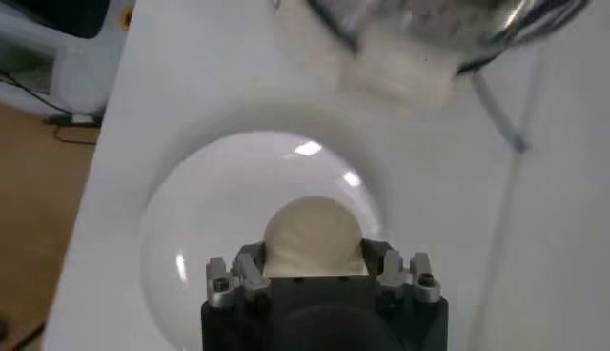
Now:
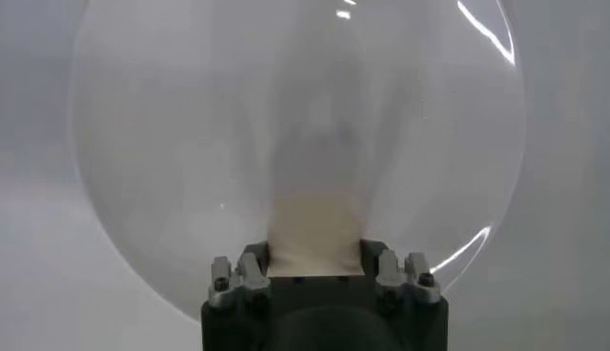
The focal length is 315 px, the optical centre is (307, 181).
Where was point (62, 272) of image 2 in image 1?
[106, 315]
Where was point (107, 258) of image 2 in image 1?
[134, 310]
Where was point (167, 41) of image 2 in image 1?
[197, 200]
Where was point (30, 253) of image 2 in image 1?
[92, 302]
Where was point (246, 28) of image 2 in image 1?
[240, 197]
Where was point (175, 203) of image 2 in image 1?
[181, 286]
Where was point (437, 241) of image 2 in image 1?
hidden
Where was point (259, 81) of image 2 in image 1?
[242, 225]
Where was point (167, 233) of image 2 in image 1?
[173, 303]
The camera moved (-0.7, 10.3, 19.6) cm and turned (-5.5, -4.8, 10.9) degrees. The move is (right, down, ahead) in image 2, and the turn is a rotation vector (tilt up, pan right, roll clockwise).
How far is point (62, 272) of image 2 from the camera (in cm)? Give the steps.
Match in image 1: (106, 315)
Lens distortion: small
Without the rotation = (106, 315) rotated by (5.5, 4.8, -10.9) degrees = (171, 306)
Parallax in x = 171 - 62 = 109 px
Pixels from centre = 171 - 307 = -136 px
Depth = (focal length × move right - pixels from centre × move ahead) / parallax = (315 × (-0.7) - (-136) × 19.6) / 109 = (-220.5 - (-2665.6)) / 109 = 2445.1 / 109 = 22.4 cm
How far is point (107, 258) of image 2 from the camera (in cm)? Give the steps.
Match in image 1: (134, 310)
Lens distortion: small
Without the rotation = (134, 310) rotated by (5.5, 4.8, -10.9) degrees = (195, 297)
Parallax in x = 195 - 107 = 88 px
Pixels from centre = 195 - 307 = -112 px
Depth = (focal length × move right - pixels from centre × move ahead) / parallax = (315 × (-0.7) - (-112) × 19.6) / 88 = (-220.5 - (-2195.2)) / 88 = 1974.7 / 88 = 22.4 cm
